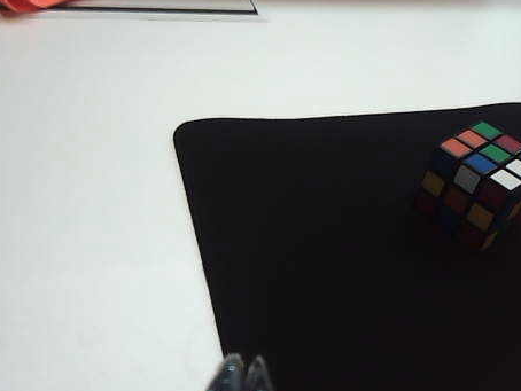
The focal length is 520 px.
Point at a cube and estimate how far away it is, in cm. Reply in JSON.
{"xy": [481, 180], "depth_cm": 33.2}
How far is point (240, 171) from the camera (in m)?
0.39
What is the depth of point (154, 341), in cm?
27.8
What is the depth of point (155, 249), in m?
0.33
